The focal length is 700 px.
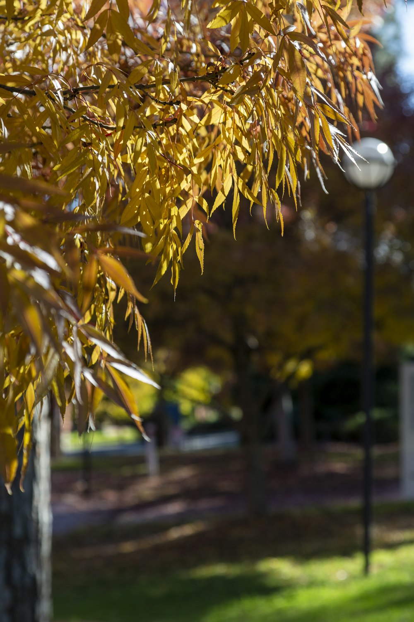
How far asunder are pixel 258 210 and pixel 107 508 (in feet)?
28.9

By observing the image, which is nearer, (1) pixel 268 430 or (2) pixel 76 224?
(2) pixel 76 224

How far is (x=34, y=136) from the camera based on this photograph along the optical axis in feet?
7.73

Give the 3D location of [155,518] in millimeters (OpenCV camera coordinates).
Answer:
(-1053, 4243, 14336)

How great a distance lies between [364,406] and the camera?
867 cm

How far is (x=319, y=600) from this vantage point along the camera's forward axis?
7.18 metres

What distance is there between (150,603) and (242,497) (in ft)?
24.7

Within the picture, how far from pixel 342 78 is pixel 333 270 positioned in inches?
311

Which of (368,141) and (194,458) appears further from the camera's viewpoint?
(194,458)

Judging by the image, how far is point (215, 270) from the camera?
1017 centimetres

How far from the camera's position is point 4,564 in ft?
16.6

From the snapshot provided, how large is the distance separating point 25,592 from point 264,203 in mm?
3964

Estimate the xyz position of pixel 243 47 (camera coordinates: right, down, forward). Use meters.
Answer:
(0.10, -0.72, 1.91)

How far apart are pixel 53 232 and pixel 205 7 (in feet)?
8.52

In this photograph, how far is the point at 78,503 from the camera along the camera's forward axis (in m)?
17.4

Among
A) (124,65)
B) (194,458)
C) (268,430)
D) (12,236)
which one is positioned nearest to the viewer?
(12,236)

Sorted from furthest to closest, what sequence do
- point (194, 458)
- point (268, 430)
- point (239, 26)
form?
point (268, 430), point (194, 458), point (239, 26)

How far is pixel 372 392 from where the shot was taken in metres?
8.71

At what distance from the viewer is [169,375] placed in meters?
17.4

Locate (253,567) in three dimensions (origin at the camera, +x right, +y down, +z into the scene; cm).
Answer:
(60, 335, 916)

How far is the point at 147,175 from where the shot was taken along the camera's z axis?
2.14 m

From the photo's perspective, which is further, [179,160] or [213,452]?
[213,452]

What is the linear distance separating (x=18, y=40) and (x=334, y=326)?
8542 mm
